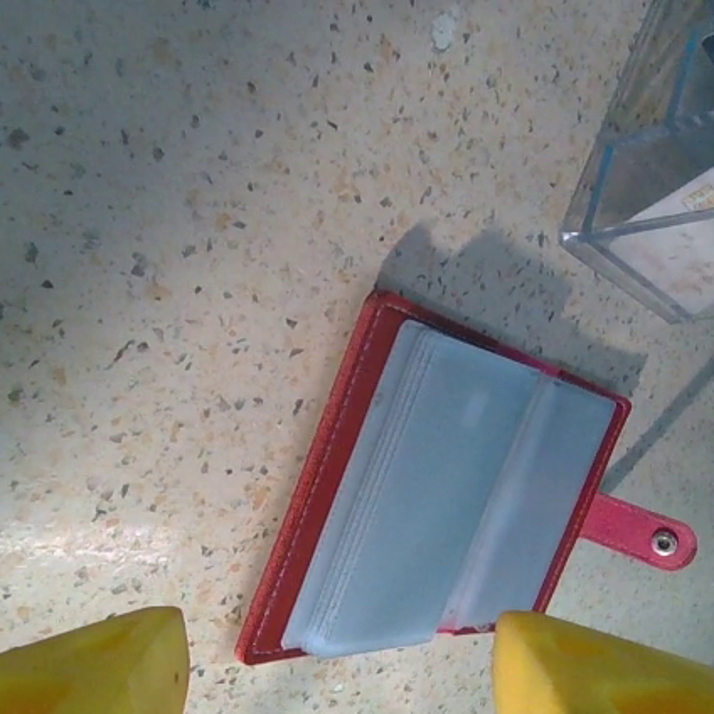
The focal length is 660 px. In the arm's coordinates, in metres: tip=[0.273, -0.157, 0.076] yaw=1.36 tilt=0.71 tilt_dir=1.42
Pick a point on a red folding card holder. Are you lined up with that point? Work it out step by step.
Red folding card holder: at (457, 480)
Spot straight below the gripper: (137, 465)
Offset right in the image ≈ 0.089 m
Offset up in the image ≈ -0.033 m
Image right, in the arm's axes = (cos(yaw), sin(yaw)) = (cos(1.36), sin(1.36)) = (0.209, 0.978)
Image up, in the arm's axes = (-sin(yaw), cos(yaw)) = (-0.978, 0.209)
Move = offset right × image right + offset up × image up = 0.089 × (0.209, 0.978) + (-0.033) × (-0.978, 0.209) = (0.051, 0.080) m
Goal = tip + move = (0.273, -0.157) + (0.051, 0.080) = (0.324, -0.077) m
Distance to move = √(0.051² + 0.080²) = 0.095 m
Lined up (within 0.02 m)? 0.095 ≥ 0.02, so no
